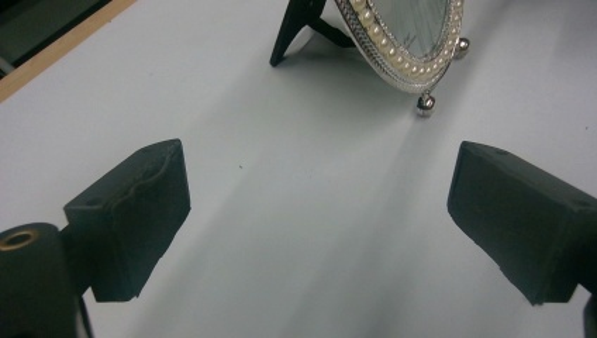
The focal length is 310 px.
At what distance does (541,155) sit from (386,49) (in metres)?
0.097

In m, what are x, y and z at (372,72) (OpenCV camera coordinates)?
(0.052, -0.068, 0.214)

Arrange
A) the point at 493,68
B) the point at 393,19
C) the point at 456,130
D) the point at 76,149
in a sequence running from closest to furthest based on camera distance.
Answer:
the point at 393,19, the point at 456,130, the point at 493,68, the point at 76,149

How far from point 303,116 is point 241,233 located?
86 mm

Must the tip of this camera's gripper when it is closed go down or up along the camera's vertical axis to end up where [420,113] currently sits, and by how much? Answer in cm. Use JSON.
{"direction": "up", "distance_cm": 2.9}

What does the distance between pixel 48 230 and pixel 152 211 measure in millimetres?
20

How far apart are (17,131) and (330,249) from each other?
0.935 feet

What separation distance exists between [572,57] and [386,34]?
0.135 m

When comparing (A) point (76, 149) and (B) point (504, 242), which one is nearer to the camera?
(B) point (504, 242)

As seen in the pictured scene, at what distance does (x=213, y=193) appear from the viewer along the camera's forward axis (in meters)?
0.181

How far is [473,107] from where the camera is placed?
0.179 m

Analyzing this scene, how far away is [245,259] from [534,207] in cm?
12.3

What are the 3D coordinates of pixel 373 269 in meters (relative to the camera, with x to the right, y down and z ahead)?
(0.034, 0.046, 0.140)

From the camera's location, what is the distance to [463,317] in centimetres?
12.2

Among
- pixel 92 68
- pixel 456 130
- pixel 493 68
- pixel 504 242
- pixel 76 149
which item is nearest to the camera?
pixel 504 242

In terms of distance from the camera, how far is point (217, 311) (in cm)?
14.3

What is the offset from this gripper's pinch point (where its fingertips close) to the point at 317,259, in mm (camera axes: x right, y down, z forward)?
(4, 48, 40)

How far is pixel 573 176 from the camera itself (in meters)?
0.145

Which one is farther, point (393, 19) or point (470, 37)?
point (470, 37)

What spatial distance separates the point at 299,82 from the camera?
0.222 m

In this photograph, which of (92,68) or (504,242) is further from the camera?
(92,68)

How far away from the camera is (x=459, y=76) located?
0.639 feet

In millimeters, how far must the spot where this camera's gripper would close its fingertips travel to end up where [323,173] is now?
67

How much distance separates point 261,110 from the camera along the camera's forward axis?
21.3 centimetres

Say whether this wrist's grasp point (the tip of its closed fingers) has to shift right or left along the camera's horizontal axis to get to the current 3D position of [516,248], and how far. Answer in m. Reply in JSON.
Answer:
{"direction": "right", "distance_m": 0.046}

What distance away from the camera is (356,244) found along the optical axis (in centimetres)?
14.8

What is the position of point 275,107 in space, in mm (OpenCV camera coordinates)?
(-16, -43, 212)
